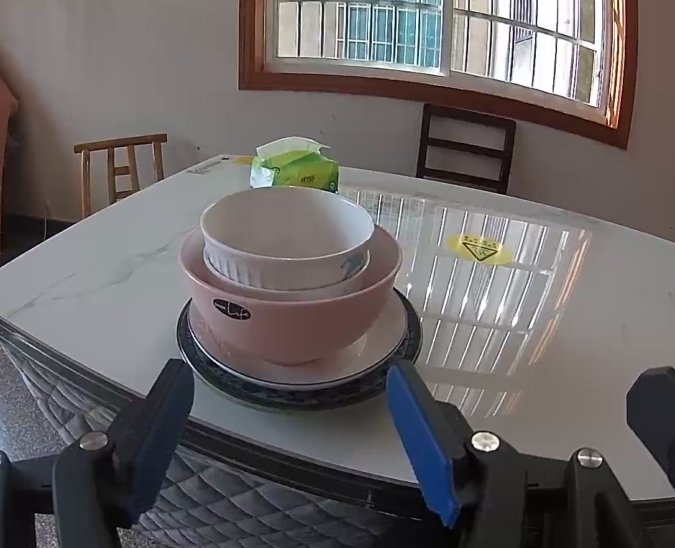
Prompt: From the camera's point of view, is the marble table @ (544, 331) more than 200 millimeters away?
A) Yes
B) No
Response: A

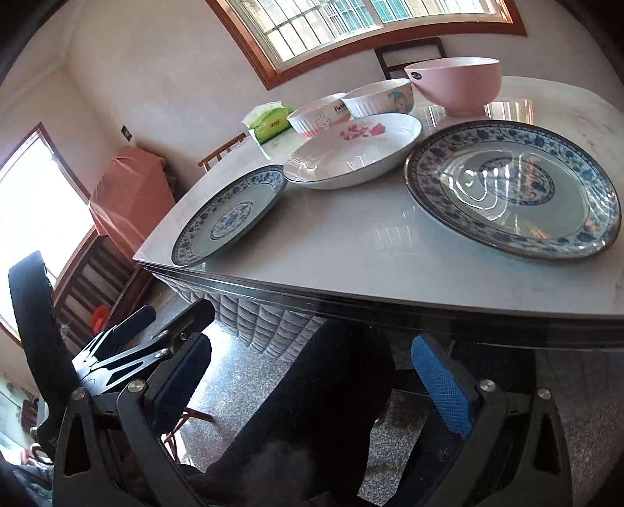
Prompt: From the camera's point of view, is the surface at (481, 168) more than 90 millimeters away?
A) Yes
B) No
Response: A

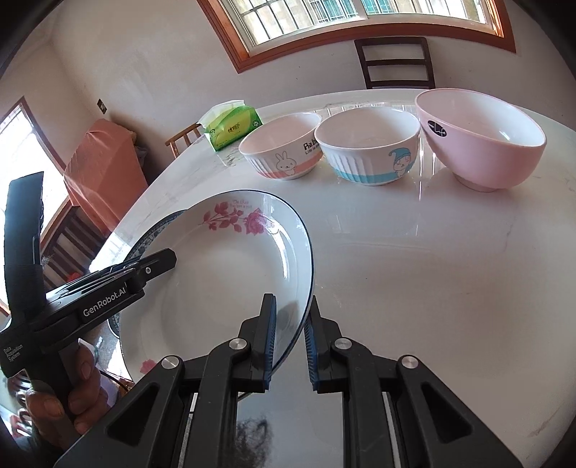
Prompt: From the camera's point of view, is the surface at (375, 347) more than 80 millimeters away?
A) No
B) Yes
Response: B

